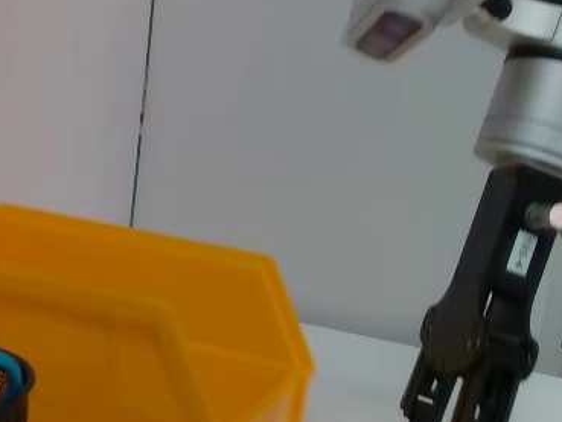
depth of pixel (316,281) (centimetres): 87
pixel (133,43) distance from viewpoint (centimetres): 86
deeper object, pixel (204,217) vs pixel (26,23): pixel (204,217)
front-most of pixel (143,214), pixel (52,67): pixel (52,67)
